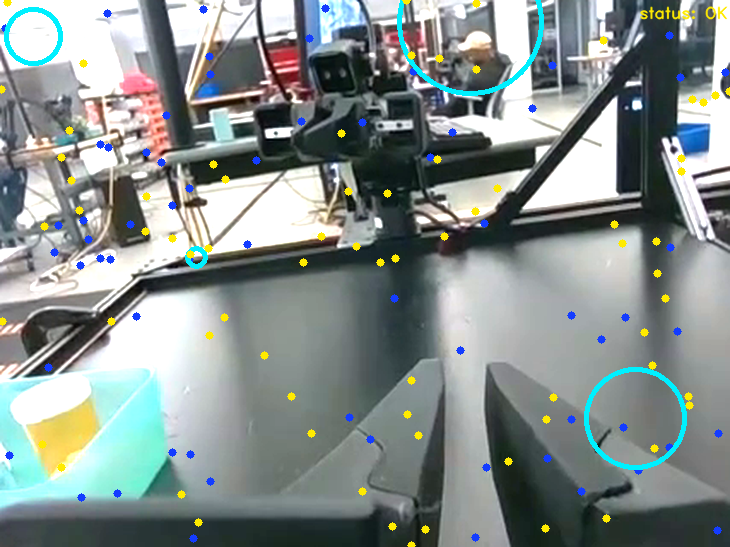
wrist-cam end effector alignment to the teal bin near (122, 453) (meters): left 0.19, then down 0.16
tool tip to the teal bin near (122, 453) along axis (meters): 0.19
